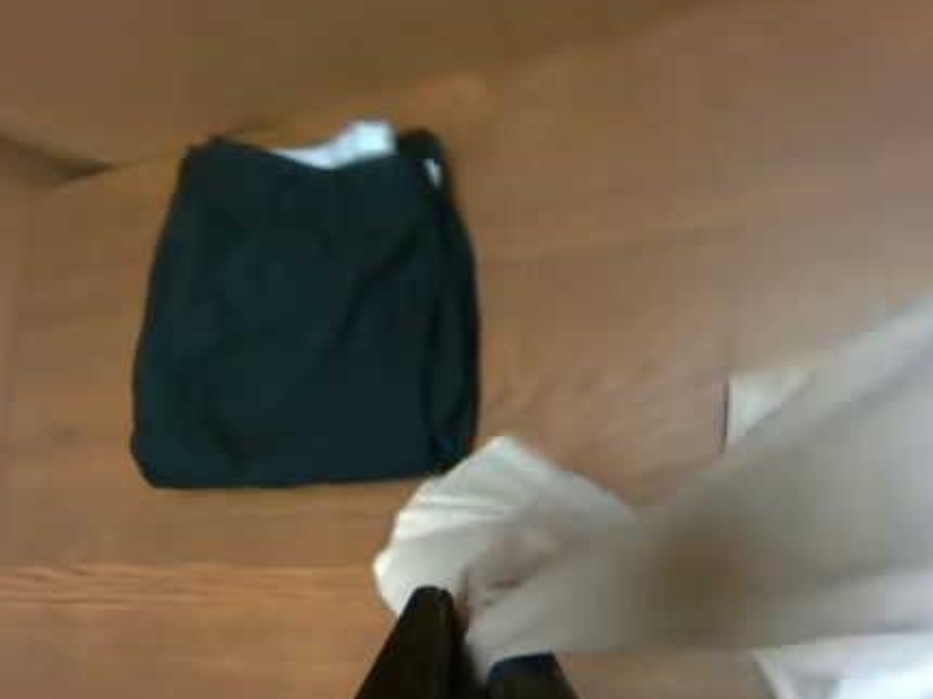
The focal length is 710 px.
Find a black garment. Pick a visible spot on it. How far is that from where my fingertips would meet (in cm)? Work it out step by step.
Where the fingertips would meet: pixel (464, 627), depth ~ 9.5 cm
Black garment: pixel (307, 374), depth ~ 50.6 cm
Ahead = object depth - fingertip depth = 50.6 - 9.5 = 41.1 cm
Right of the fingertips ~ -11.7 cm
Down from the fingertips ~ -3.6 cm
Straight-line distance = sqrt(ahead**2 + right**2 + down**2) = sqrt(41.1**2 + (-11.7)**2 + (-3.6)**2) = 42.9 cm
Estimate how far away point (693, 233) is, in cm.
46.1
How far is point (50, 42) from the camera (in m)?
0.50
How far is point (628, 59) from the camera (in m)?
0.50
